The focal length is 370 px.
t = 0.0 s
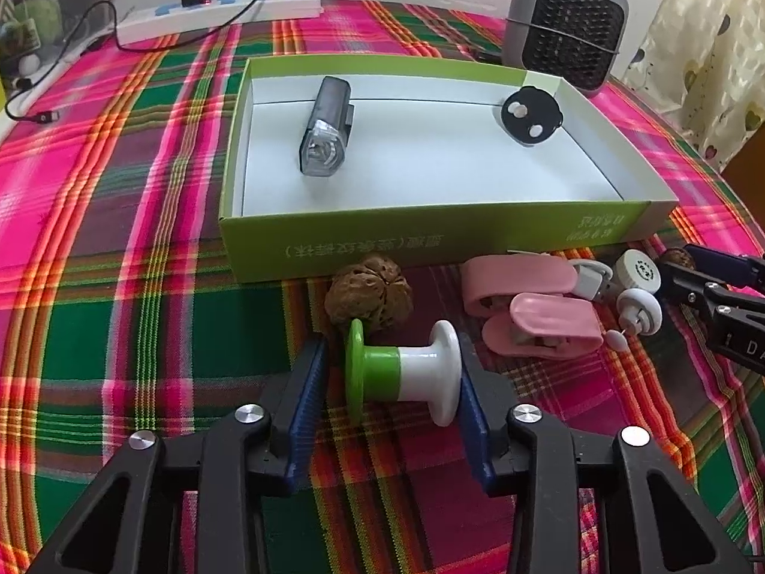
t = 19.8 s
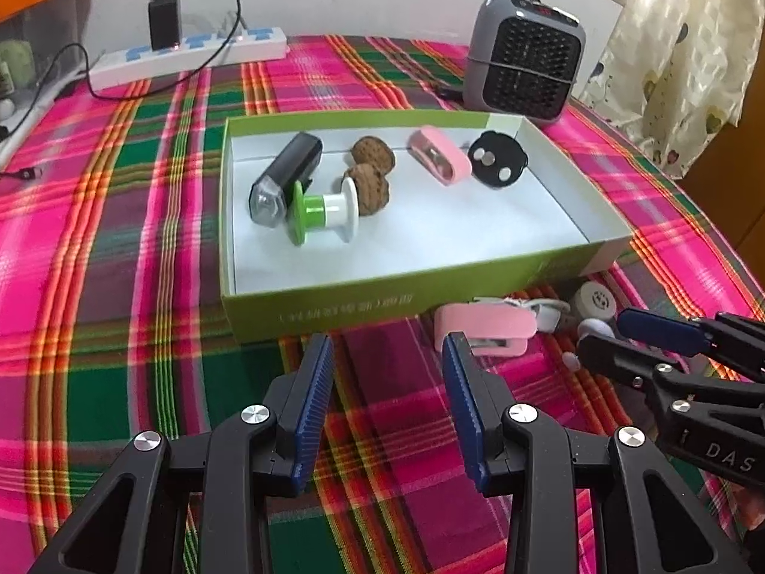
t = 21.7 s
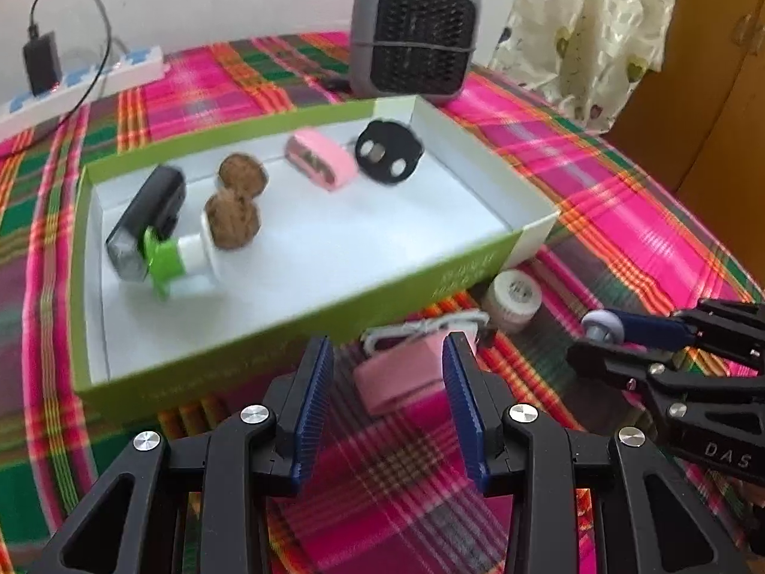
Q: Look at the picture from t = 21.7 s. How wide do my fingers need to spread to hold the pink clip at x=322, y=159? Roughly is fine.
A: approx. 28 millimetres
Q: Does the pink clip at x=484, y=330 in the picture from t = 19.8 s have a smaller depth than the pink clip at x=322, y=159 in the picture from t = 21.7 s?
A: yes
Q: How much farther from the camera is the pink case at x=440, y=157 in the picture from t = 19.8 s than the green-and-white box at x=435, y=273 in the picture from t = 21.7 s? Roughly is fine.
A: 104 millimetres
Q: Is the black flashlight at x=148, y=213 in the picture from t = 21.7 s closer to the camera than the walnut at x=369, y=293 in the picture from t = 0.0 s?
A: no
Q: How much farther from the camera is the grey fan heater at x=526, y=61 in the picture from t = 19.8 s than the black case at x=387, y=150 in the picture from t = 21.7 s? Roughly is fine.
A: 71 millimetres
